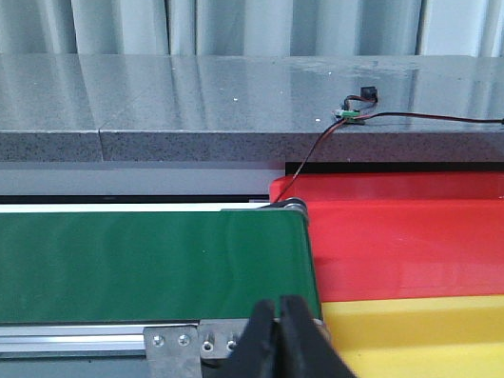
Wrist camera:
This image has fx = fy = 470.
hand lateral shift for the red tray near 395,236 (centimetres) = 12.7 to the right
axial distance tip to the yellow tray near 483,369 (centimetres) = 18.2
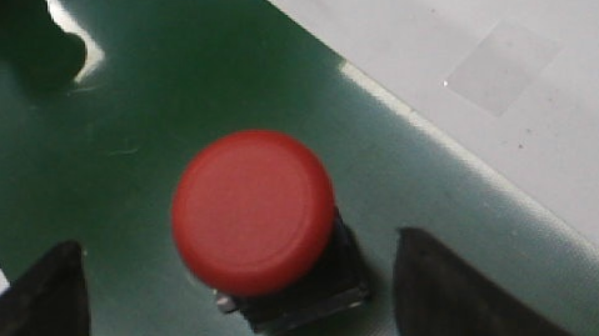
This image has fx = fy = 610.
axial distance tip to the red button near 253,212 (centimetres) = 3.3
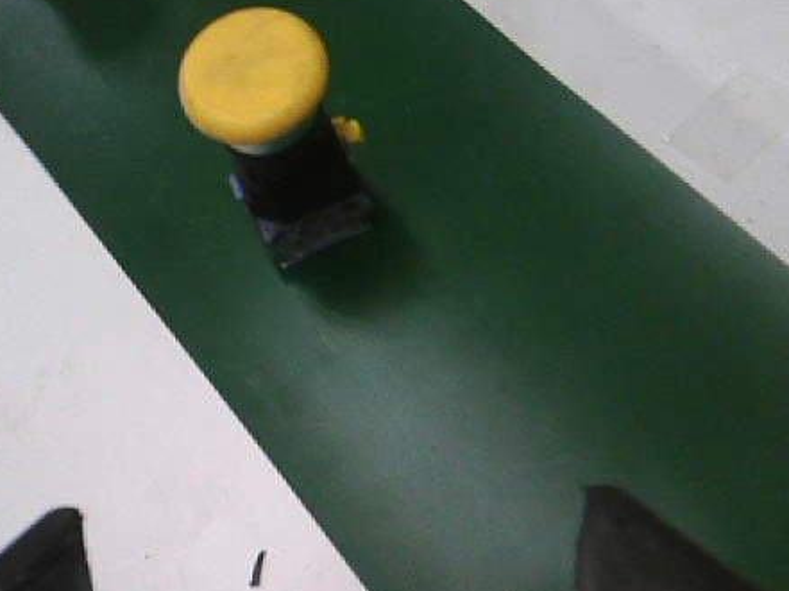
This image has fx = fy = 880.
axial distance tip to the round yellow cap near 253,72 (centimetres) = 9.1
